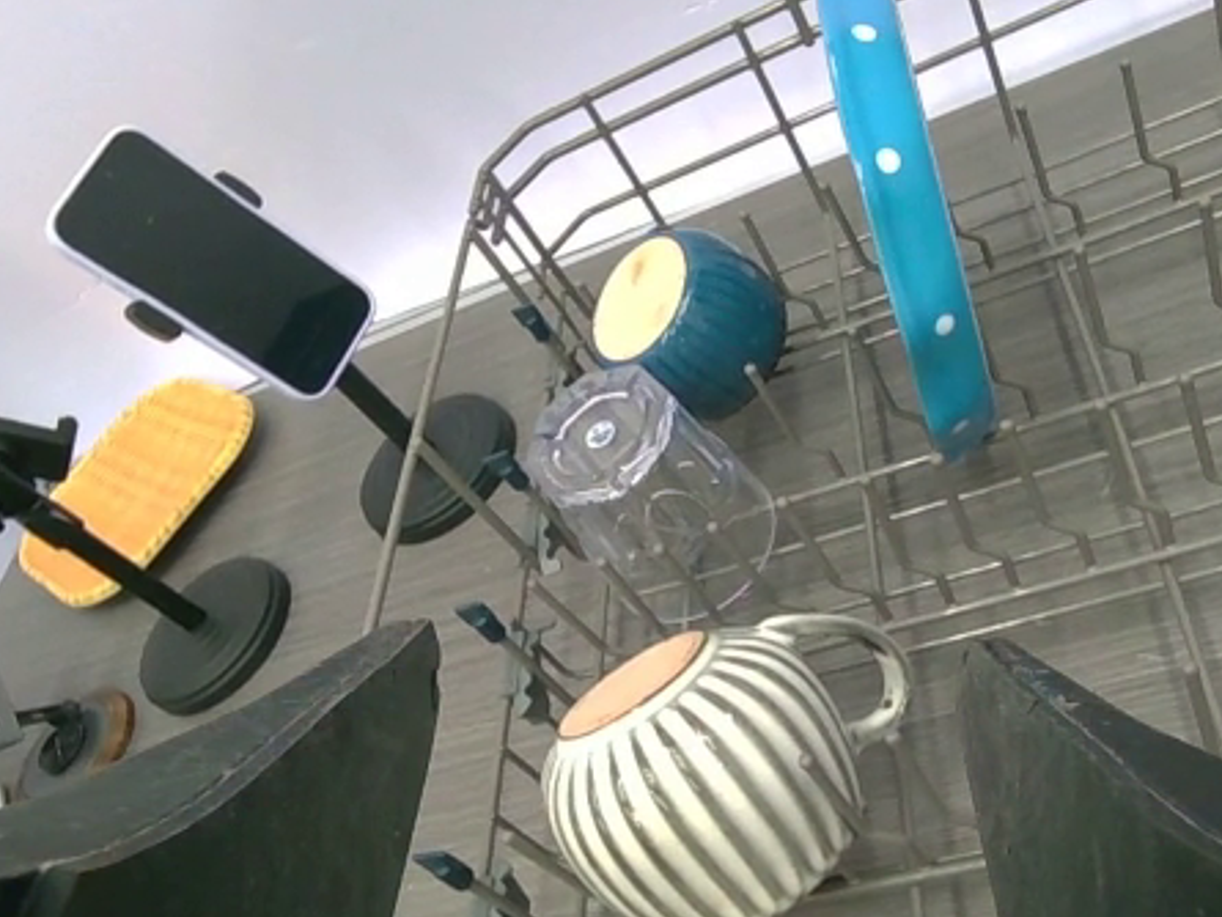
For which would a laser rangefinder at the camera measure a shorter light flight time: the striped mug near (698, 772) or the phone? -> the striped mug
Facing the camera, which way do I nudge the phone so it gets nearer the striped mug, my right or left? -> left
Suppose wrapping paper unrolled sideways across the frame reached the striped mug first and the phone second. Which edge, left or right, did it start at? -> right
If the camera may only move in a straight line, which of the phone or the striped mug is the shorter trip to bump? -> the striped mug
